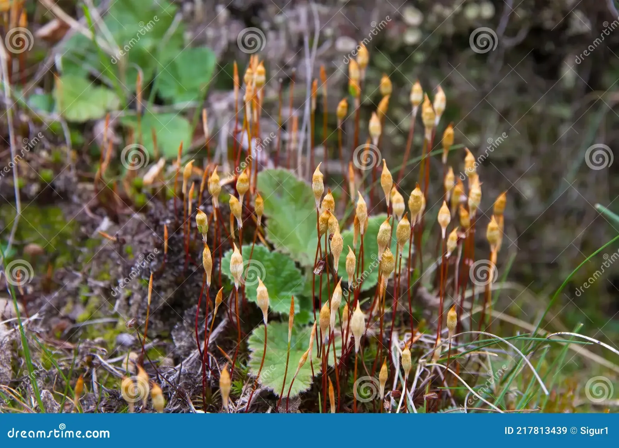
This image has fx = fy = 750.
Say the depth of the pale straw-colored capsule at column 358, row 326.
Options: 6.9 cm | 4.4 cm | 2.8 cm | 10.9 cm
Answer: 10.9 cm
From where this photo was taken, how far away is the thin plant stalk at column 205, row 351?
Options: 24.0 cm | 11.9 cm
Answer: 11.9 cm
